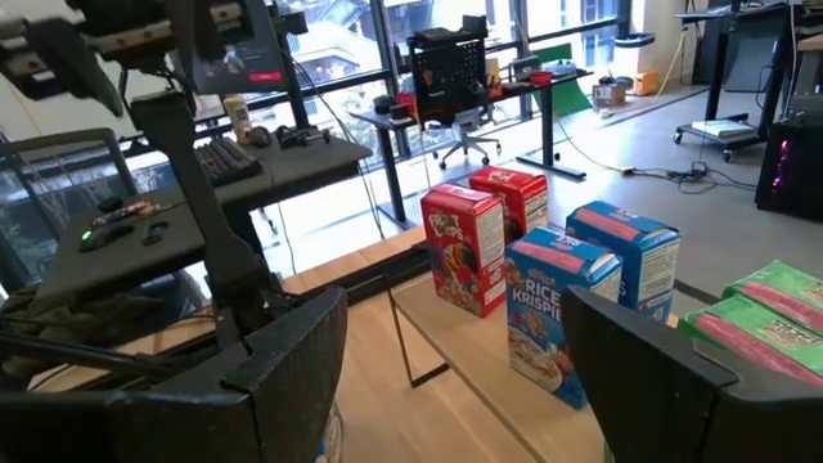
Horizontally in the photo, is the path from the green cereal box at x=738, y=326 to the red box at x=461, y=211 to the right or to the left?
left
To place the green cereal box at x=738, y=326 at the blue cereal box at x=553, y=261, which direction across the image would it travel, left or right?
left
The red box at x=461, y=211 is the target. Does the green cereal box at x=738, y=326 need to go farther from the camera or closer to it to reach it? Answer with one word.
farther
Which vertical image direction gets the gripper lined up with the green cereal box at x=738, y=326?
down
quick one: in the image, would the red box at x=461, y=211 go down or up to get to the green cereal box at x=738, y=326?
down
